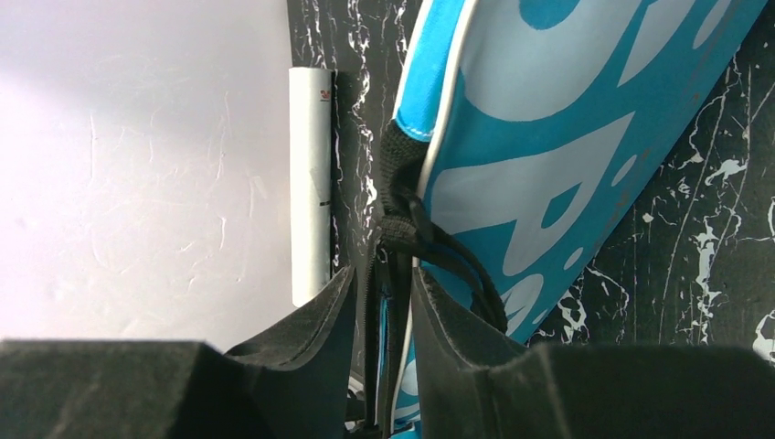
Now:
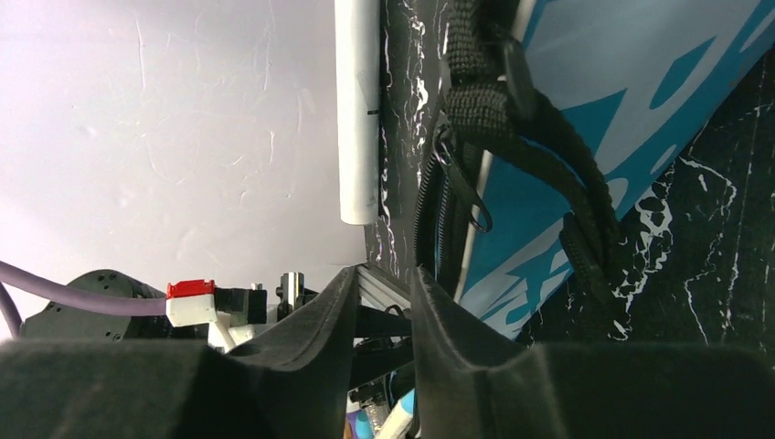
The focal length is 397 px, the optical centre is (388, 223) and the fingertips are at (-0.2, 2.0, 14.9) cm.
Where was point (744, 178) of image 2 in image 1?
[632, 287]
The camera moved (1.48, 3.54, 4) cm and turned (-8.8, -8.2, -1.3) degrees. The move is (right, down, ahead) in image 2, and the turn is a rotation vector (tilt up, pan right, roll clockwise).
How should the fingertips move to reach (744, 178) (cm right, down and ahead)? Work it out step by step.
Same point in image 1: (632, 287)
Lens distortion: small
Without the rotation = (632, 287) rotated by (8.8, 8.2, 1.3) degrees = (713, 236)
Parallax in y = 236 − 178 = 58 px
Pixels from centre = 236 − 223 = 13 px
Depth = (focal length × move down − pixels from centre × move ahead) / parallax = (397 × 3.54 − 13 × 4) / 58 = (1405.38 − 52) / 58 = 1353.38 / 58 = 23.3 cm
Right of the camera ≈ 21.3 cm
Down from the camera ≈ -2.7 cm
Offset = (right, down, depth) − fingertips = (21.3, -2.7, 23.3) − (-0.2, 2.0, 14.9) = (21.5, -4.7, 8.4) cm
Would closing now pinch that exact spot? no
